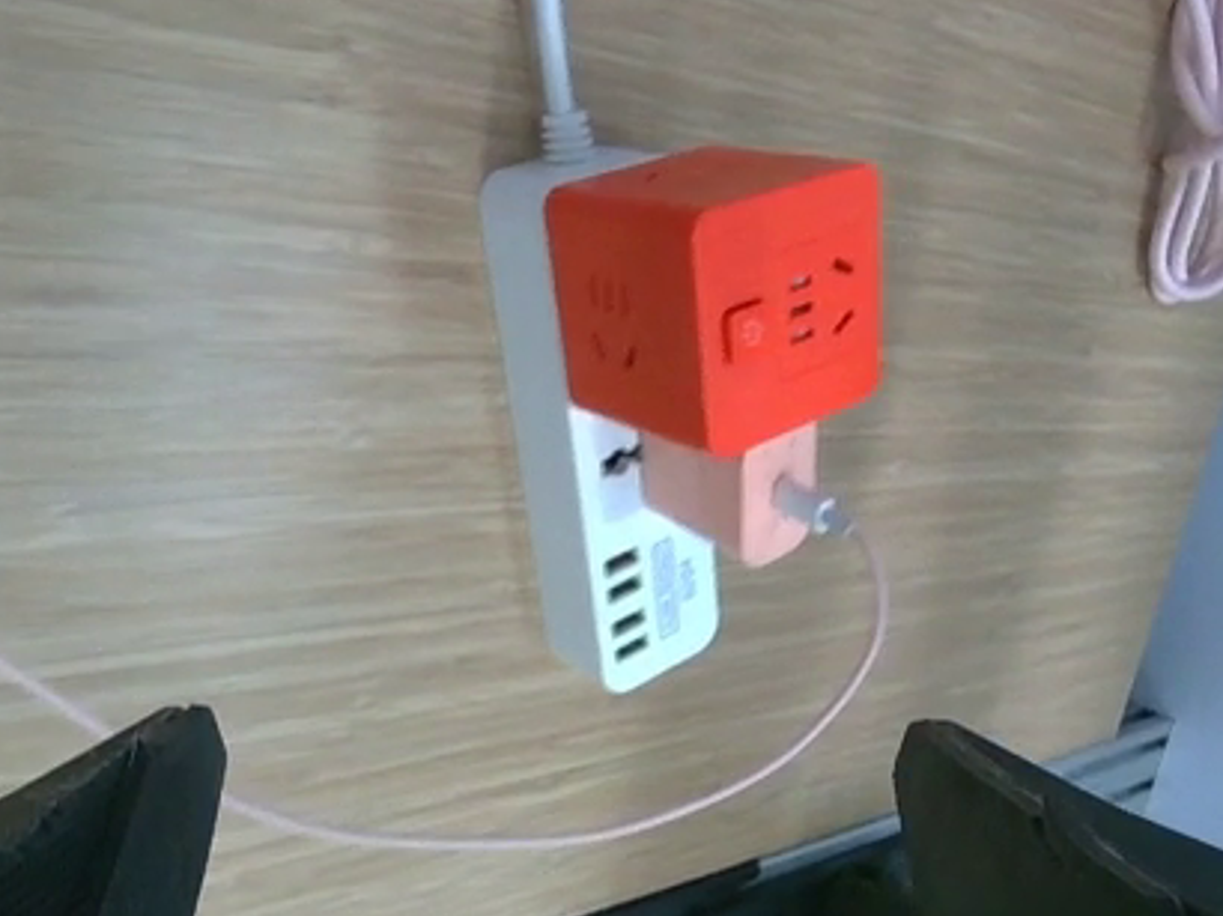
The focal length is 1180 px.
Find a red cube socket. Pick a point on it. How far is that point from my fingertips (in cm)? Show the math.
Where the fingertips would meet: pixel (555, 750), depth ≈ 14.9 cm
Red cube socket: pixel (714, 270), depth ≈ 25.6 cm
Ahead = object depth − fingertip depth = 25.6 − 14.9 = 10.7 cm
Right of the fingertips ≈ 3.2 cm
Down from the fingertips ≈ -9.2 cm
Distance = √(ahead² + right² + down²) = √(10.7² + 3.2² + (-9.2)²) = 14.5 cm
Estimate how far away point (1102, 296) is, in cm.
51.4
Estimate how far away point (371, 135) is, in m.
0.290
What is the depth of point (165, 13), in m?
0.253
